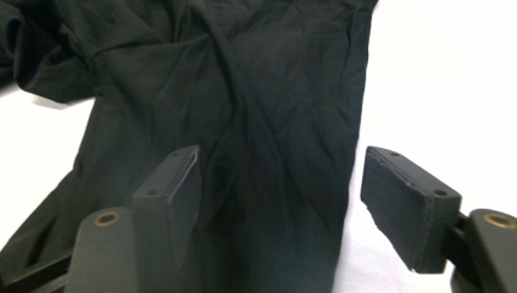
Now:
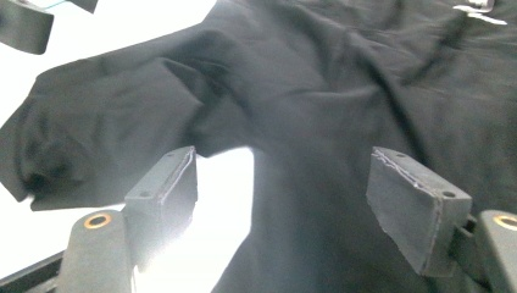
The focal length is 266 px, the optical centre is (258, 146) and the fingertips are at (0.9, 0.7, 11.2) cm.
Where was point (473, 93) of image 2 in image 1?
[290, 32]
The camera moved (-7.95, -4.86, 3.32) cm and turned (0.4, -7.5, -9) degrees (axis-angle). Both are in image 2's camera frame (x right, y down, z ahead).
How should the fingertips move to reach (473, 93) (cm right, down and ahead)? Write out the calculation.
Same point in image 1: (290, 32)
Lens distortion: small
With the camera's turn undone = (290, 32) rotated by (-0.4, 7.5, 9) degrees = (344, 40)
Disparity in x = 344 − 473 = -129 px
Pixels from centre = 344 − 258 = 86 px
Depth = (focal length × move right − pixels from centre × move ahead) / disparity = (266 × (-7.95) − 86 × 3.32) / (-129) = (-2114.7 − 285.52) / (-129) = -2400.22 / (-129) = 18.6 cm
Right of the camera ≈ 15.3 cm
Down from the camera ≈ -3.7 cm
Offset = (right, down, depth) − fingertips = (15.3, -3.7, 18.6) − (0.9, 0.7, 11.2) = (14.4, -4.4, 7.4) cm
Between the fingers? no
